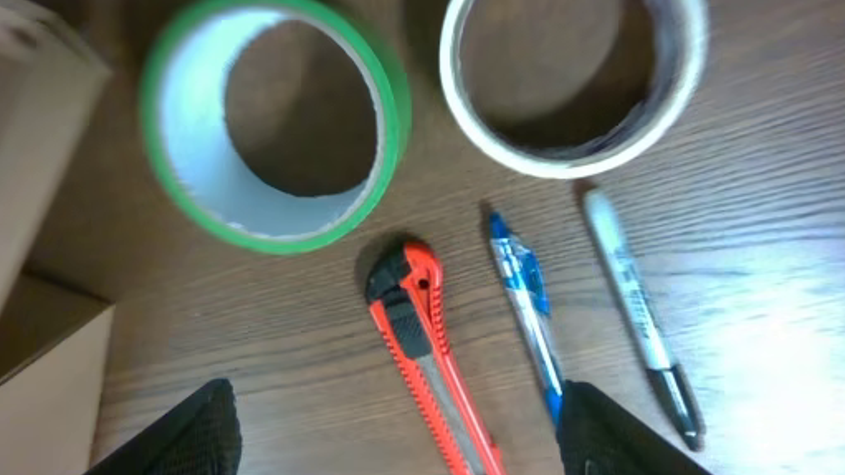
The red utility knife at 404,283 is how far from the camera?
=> Approximately 9.3 inches.
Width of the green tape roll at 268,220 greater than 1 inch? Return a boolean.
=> True
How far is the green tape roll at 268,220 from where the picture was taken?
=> Approximately 8.1 inches.
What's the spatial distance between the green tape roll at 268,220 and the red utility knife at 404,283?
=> Approximately 2.6 inches.
